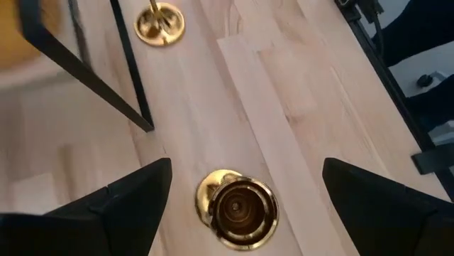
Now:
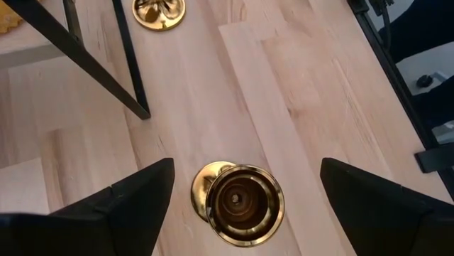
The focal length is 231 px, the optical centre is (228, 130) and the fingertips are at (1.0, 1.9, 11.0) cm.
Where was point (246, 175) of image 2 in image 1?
[244, 185]
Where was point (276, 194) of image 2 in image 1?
[271, 202]
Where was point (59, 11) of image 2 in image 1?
[70, 42]
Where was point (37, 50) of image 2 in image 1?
[52, 77]
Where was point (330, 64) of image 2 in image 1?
[326, 71]
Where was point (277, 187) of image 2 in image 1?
[271, 196]
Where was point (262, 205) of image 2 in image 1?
[259, 212]
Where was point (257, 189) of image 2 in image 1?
[254, 198]
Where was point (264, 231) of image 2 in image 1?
[260, 236]
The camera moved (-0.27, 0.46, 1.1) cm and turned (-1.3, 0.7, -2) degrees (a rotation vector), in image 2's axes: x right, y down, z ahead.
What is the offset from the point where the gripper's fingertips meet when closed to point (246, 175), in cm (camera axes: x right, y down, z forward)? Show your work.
Match in image 1: (244, 185)
Lens distortion: small
Corrected for the turn = (244, 185) rotated by (1.3, -0.7, 2) degrees = (239, 180)
Disparity in x = 239 - 246 = -7 px, too small to triangulate
Estimated depth ≈ 10.3 cm
Right of the camera = (x - centre x) × depth / focal length = (246 - 228) × 10.3 / 231 = 0.8 cm
Down from the camera = (y - centre y) × depth / focal length = (175 - 130) × 10.3 / 231 = 2.0 cm
From the fingertips = (right, down, depth) - fingertips = (0.8, 2.0, 10.3) - (1.0, 1.9, 11.0) = (-0.2, 0.1, -0.7) cm
If I closed now, would that point be between the fingertips? yes
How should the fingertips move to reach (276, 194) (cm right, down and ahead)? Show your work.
Match in image 1: (271, 202)
Lens distortion: small, but there's too little parallax to triangulate reliably
Estimated depth ≈ 10.3 cm
Right of the camera = (x - centre x) × depth / focal length = (276 - 228) × 10.3 / 231 = 2.1 cm
Down from the camera = (y - centre y) × depth / focal length = (194 - 130) × 10.3 / 231 = 2.9 cm
From the fingertips = (right, down, depth) - fingertips = (2.1, 2.9, 10.3) - (1.0, 1.9, 11.0) = (1.1, 1.0, -0.7) cm
If I closed now, would that point be between the fingertips? yes
